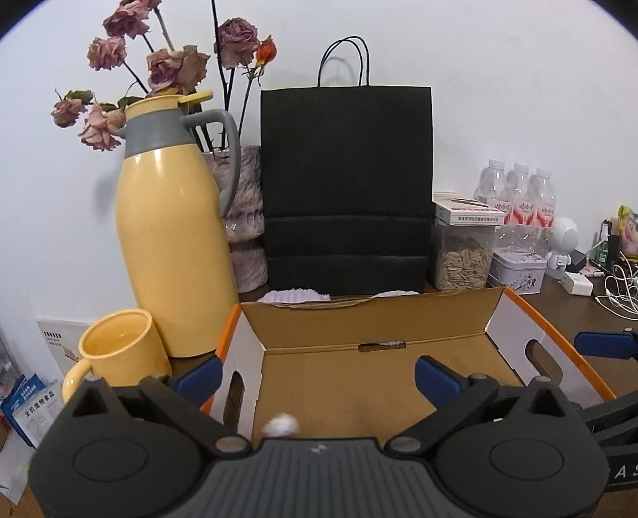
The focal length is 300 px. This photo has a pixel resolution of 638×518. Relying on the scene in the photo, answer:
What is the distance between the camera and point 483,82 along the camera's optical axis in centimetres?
39.8

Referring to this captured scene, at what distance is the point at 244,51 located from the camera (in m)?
0.269

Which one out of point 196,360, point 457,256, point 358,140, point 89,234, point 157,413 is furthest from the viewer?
point 89,234

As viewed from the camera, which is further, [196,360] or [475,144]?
[475,144]

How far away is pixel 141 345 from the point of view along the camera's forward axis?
25.4 centimetres

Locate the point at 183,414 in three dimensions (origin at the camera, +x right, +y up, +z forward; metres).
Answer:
(-0.037, -0.035, 0.070)

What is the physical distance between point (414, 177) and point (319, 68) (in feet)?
0.816

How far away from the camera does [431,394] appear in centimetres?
11.8

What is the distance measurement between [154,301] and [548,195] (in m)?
0.703

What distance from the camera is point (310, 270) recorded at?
1.543 ft

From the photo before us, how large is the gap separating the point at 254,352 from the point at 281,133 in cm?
30.3

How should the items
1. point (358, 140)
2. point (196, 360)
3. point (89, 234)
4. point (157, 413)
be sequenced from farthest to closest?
point (89, 234)
point (358, 140)
point (196, 360)
point (157, 413)

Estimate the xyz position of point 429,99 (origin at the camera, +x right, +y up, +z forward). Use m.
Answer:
(0.154, 0.264, 0.334)

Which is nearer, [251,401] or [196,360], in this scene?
[251,401]

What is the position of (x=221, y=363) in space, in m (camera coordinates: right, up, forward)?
(-0.049, -0.038, 0.139)

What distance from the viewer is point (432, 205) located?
416 mm

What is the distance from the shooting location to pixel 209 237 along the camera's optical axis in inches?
12.47

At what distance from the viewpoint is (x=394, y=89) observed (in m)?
0.340

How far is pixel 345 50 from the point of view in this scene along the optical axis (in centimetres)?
39.8

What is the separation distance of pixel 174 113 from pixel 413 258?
39.0 cm

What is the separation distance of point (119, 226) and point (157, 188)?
68 millimetres

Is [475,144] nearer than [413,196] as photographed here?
No

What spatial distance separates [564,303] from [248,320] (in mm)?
530
